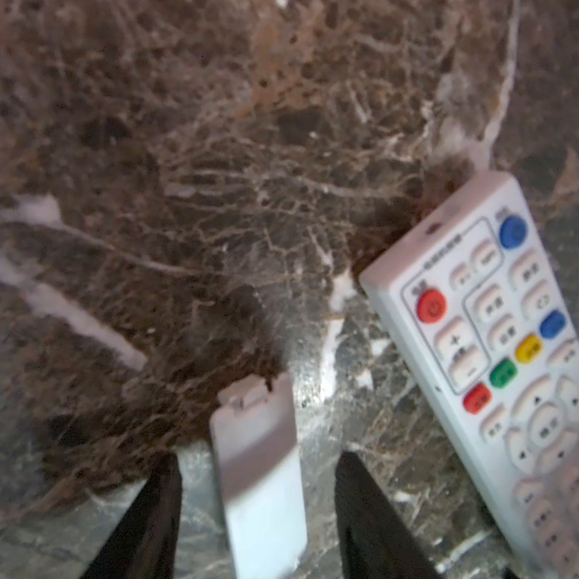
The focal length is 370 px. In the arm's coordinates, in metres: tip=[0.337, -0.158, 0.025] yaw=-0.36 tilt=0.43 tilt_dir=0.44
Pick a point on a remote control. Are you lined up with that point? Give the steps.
Remote control: pixel (462, 290)
Going straight down, the gripper lands at: (246, 462)
Offset right in the picture ≈ 0.059 m
Offset up in the picture ≈ 0.042 m
Picture right, in the arm's axes = (cos(yaw), sin(yaw)) = (cos(-0.36), sin(-0.36)) = (0.936, -0.352)
Picture up, in the arm's axes = (-sin(yaw), cos(yaw)) = (0.352, 0.936)
Move = offset right * picture right + offset up * picture up = 0.059 * (0.936, -0.352) + 0.042 * (0.352, 0.936) = (0.070, 0.019) m
Target = tip + move = (0.337, -0.158) + (0.070, 0.019) = (0.407, -0.139) m
Length of the move = sqrt(0.070^2 + 0.019^2) = 0.073 m
Lined up (within 0.02 m)? 0.073 >= 0.02, so no
